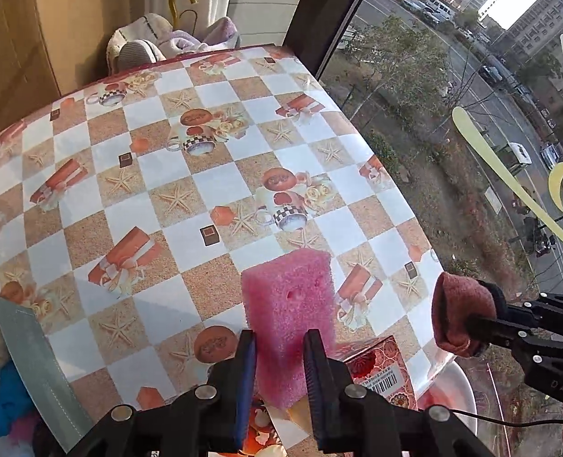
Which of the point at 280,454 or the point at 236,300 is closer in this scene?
the point at 280,454

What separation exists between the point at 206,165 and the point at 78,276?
0.759 ft

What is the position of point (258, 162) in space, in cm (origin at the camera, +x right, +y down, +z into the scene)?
(-3.5, -10.0, 41.2)

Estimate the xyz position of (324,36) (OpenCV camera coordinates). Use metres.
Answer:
(0.099, -0.453, 0.533)

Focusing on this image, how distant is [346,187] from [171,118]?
305mm

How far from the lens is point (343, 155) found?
0.47 m

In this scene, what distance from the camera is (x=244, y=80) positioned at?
483 mm

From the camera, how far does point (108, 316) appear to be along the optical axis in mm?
270

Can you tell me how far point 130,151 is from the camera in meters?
0.36

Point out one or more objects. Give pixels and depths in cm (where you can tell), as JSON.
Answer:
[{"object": "sock", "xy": [463, 313]}, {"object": "patterned table", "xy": [177, 177], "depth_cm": 36.6}, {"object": "pink sponge block", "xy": [289, 303], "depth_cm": 11.5}]

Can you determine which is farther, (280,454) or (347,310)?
(347,310)

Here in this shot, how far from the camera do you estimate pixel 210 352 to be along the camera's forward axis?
0.29m

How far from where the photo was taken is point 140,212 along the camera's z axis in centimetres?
33.2

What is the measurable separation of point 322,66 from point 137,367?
28.65 inches

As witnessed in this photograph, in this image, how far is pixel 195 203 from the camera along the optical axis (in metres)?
0.36

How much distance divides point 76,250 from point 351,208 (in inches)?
15.68

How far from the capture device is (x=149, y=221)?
1.086 feet

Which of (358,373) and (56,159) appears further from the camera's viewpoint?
(56,159)
